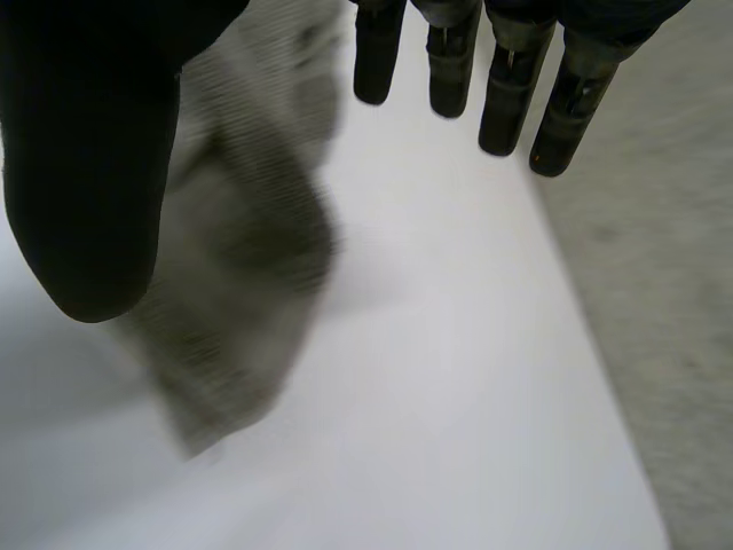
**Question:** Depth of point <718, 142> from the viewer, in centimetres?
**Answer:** The depth is 55 centimeters.

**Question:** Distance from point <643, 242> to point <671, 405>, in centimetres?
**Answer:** approx 22 centimeters

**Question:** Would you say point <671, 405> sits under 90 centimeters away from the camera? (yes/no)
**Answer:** yes

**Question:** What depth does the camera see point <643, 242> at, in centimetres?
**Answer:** 61 centimeters or so.

